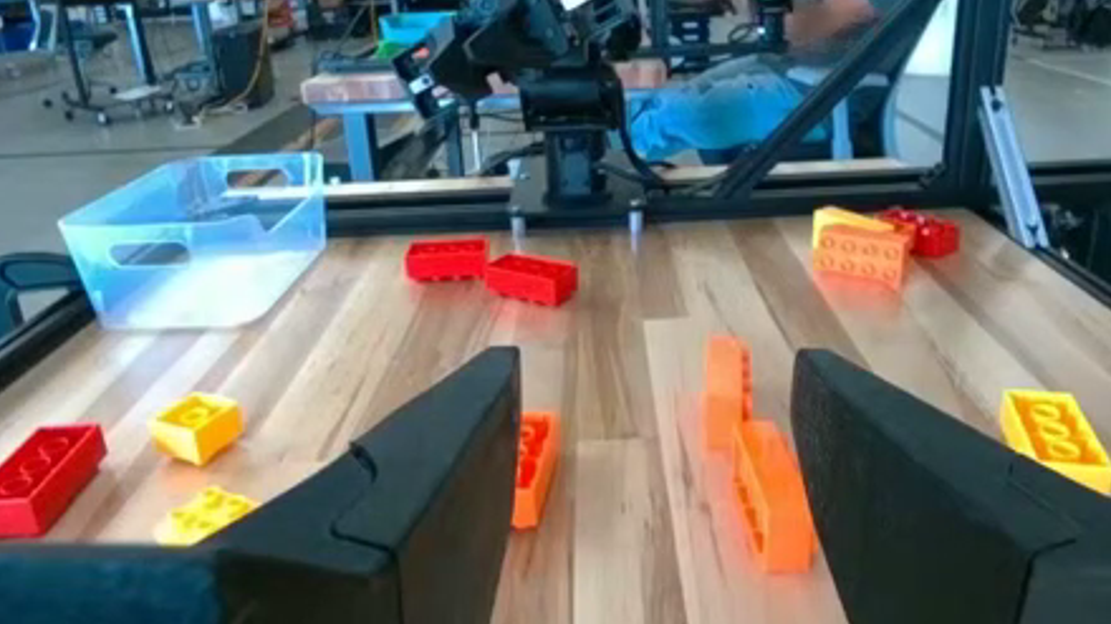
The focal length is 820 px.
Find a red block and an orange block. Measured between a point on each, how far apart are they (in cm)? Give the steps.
Red block: pixel (16, 506), depth ≈ 37.0 cm
Orange block: pixel (768, 478), depth ≈ 35.3 cm
Offset in the image plane ≈ 34.0 cm
Depth offset = 37.0 - 35.3 = 1.7 cm
Total distance = √(offset in the image plane² + depth offset²) = √(34.0² + 1.7²) = 34.0 cm
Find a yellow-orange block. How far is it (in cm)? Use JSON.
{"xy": [1049, 430], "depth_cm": 38.7}
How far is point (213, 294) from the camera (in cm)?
58.3
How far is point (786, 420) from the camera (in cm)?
44.5
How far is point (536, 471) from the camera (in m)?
0.38
